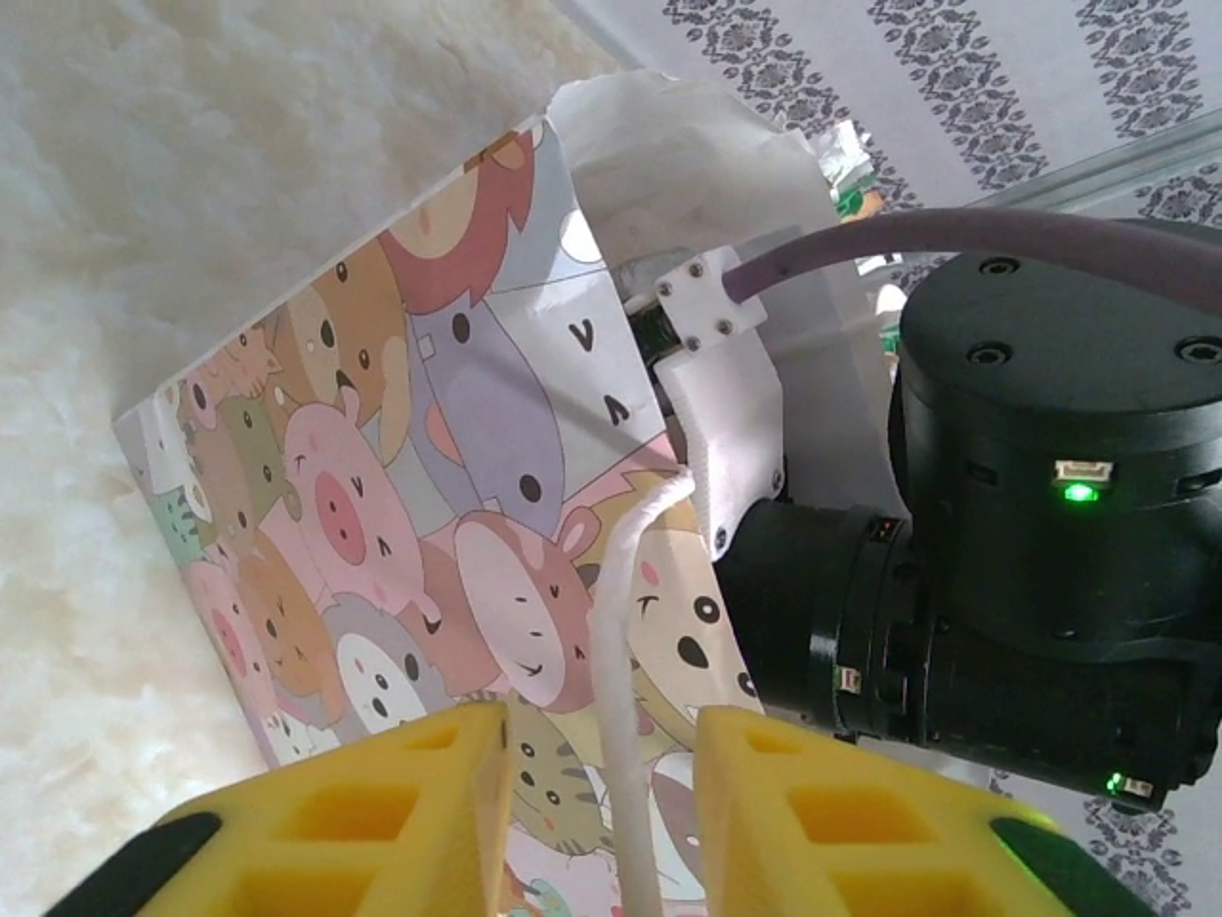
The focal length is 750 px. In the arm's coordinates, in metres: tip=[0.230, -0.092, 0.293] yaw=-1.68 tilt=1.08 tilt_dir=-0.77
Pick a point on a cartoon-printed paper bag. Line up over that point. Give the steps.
Cartoon-printed paper bag: at (388, 482)
Where the gripper would land: (18, 711)
Offset right in the picture ≈ 0.028 m
Offset up in the picture ≈ 0.059 m
Picture right, in the arm's axes = (cos(yaw), sin(yaw)) = (cos(-1.68), sin(-1.68)) = (-0.109, -0.994)
Picture up, in the arm's axes = (-sin(yaw), cos(yaw)) = (0.994, -0.109)
Move = offset right × picture right + offset up × picture up = 0.028 × (-0.109, -0.994) + 0.059 × (0.994, -0.109) = (0.056, -0.034) m
Target = tip + move = (0.230, -0.092) + (0.056, -0.034) = (0.286, -0.126) m
Length of the move = √(0.056² + (-0.034)²) = 0.066 m
Lined up before the move (within 0.02 m)? 0.066 ≥ 0.02, so no
